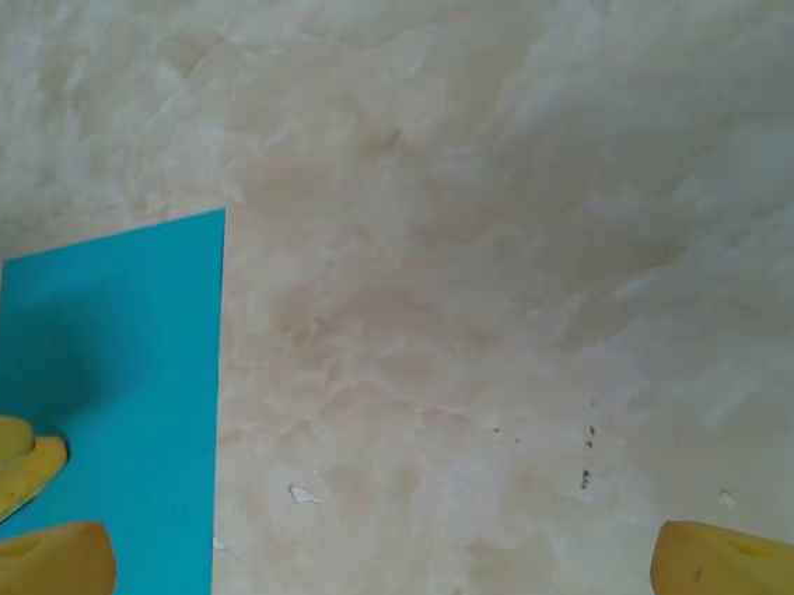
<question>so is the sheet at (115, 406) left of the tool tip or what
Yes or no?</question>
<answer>Yes.</answer>
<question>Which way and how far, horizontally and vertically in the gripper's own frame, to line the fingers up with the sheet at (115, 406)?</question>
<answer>142 millimeters to the left and 86 millimeters down.</answer>
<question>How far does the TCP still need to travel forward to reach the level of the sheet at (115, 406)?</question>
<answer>About 181 millimeters.</answer>
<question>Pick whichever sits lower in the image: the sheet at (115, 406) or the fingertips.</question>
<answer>The fingertips.</answer>
